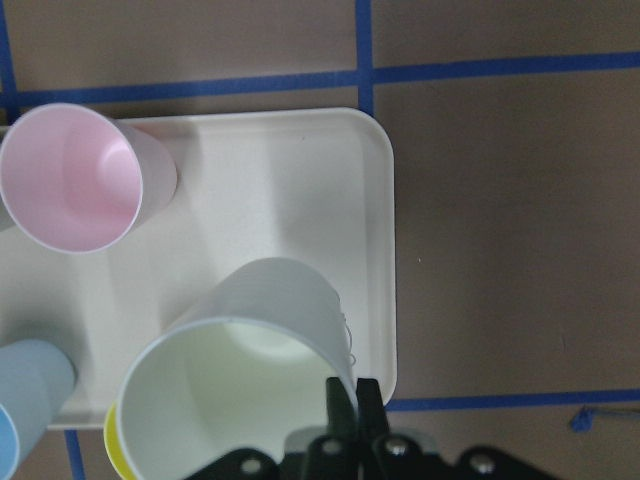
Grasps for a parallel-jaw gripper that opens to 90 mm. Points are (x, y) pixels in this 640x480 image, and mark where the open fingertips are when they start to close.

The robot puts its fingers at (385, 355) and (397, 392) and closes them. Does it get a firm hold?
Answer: No

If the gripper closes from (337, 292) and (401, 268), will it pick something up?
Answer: No

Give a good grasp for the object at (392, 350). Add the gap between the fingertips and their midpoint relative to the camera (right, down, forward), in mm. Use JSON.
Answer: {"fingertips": [[373, 331], [410, 330]], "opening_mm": 27, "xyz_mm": [51, 65, 340]}

